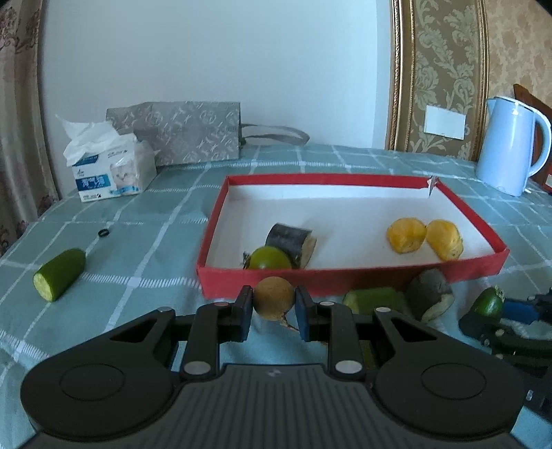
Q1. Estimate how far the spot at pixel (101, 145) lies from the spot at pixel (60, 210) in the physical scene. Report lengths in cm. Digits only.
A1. 14.4

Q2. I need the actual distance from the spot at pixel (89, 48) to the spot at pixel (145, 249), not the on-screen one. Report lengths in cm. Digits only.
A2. 89.7

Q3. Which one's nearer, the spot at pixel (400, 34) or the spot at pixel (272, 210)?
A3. spot at pixel (272, 210)

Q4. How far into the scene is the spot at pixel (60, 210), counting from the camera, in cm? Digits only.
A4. 34.5

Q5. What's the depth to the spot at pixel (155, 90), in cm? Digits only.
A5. 68.5

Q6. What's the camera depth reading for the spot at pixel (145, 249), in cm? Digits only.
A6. 26.0

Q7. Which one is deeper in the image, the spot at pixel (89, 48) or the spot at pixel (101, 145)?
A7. spot at pixel (89, 48)

